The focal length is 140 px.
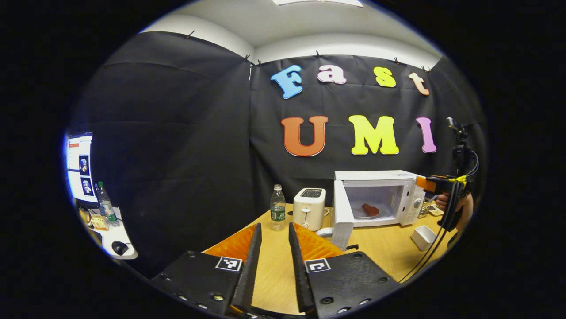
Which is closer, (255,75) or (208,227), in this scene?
(208,227)

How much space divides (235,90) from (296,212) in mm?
937

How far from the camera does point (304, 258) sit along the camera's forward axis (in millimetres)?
73

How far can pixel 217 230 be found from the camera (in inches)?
29.04

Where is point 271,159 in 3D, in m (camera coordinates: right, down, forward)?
(-0.065, -0.014, 0.945)

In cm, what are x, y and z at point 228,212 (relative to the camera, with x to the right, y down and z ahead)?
(-33.9, 37.2, 81.5)

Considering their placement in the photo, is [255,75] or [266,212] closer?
[266,212]

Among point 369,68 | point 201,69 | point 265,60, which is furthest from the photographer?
point 265,60

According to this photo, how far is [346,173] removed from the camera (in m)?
0.612

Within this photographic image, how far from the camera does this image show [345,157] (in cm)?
82.8

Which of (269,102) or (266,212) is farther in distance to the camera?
(269,102)

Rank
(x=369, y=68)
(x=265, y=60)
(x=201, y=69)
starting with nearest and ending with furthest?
(x=201, y=69)
(x=369, y=68)
(x=265, y=60)

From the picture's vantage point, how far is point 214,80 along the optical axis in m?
0.698

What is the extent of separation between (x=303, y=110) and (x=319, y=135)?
0.221 meters

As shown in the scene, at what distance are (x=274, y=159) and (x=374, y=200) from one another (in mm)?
672

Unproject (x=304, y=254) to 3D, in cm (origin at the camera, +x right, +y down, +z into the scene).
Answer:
(1.6, 7.5, 8.0)

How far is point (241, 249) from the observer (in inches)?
3.37

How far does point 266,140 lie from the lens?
945 millimetres

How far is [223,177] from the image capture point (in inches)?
31.56

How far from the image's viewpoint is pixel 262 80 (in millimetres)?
970

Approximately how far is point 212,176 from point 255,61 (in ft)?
3.987

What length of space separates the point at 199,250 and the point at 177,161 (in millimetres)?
642

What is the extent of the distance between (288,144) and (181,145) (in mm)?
649
